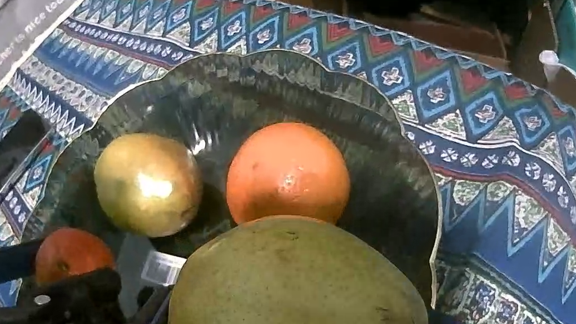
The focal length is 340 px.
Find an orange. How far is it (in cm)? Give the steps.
Location: (289, 168)
Edges: (228, 173), (348, 172)
Apparent size = sqrt((348 - 228)**2 + (173 - 172)**2) = 120 px
Actual size ~ 5.9 cm
Distance = focal length * actual size / apparent size = 340 * 5.9 / 120 = 16.7 cm
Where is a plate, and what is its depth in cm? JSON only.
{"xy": [215, 100], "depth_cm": 21.5}
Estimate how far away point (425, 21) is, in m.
0.581
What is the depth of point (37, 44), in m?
0.348
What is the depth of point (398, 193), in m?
0.152
